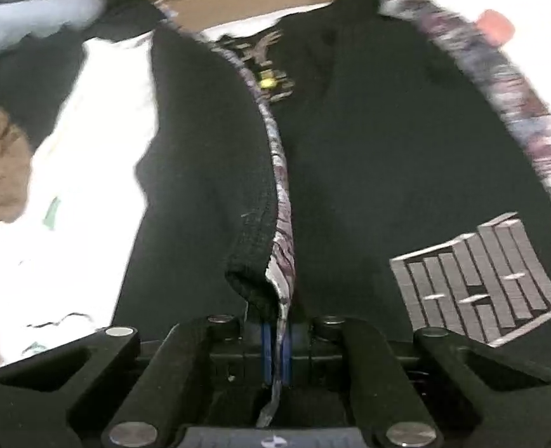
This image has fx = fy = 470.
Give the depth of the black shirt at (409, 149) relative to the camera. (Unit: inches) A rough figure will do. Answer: Looks like 13 inches.
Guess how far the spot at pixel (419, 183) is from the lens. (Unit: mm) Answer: Roughly 321 millimetres from the viewpoint.
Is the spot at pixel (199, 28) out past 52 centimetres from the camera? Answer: yes
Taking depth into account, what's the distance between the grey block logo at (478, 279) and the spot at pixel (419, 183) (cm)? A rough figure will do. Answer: Best guess: 8 centimetres.
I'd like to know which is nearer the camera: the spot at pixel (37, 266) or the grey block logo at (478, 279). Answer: The grey block logo at (478, 279) is nearer the lens.
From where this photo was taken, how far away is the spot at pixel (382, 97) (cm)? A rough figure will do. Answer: The spot at pixel (382, 97) sits about 37 centimetres away.
